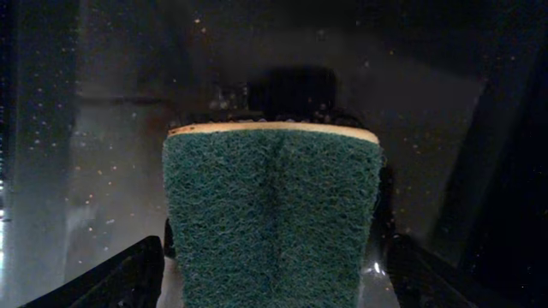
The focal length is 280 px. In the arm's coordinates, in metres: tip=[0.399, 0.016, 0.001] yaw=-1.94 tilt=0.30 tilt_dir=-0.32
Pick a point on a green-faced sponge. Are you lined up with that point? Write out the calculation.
Green-faced sponge: at (272, 215)
Spot straight below the gripper: (273, 252)
Gap right in the image: about 0.000 m
Gap up in the image: about 0.018 m
Image right, in the arm's axes = (cos(yaw), sin(yaw)) = (cos(-1.94), sin(-1.94)) = (-0.361, -0.933)
Image up, in the arm's axes = (-sin(yaw), cos(yaw)) = (0.933, -0.361)
Move = gap right * image right + gap up * image up = 0.000 * (-0.361, -0.933) + 0.018 * (0.933, -0.361) = (0.017, -0.006) m
Target = tip + move = (0.399, 0.016) + (0.017, -0.006) = (0.416, 0.010) m
Distance to move = sqrt(0.017^2 + (-0.006)^2) = 0.018 m
Lined up (within 0.02 m)? 0.018 < 0.02, so yes
